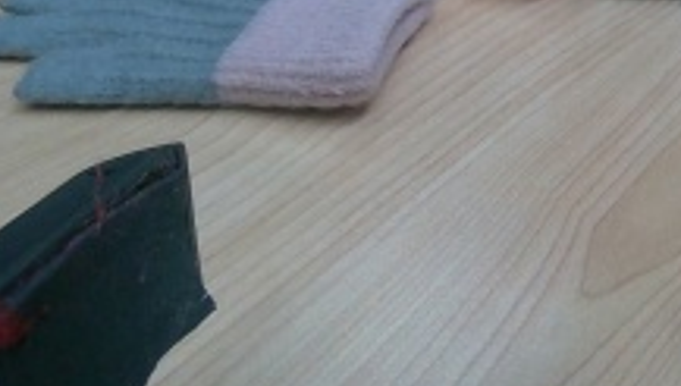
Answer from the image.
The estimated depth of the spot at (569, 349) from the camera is 0.146m.
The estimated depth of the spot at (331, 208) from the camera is 0.188m.
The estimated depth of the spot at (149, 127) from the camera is 0.224m.
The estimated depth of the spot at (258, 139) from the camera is 0.213m.
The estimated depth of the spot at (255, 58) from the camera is 0.225m.
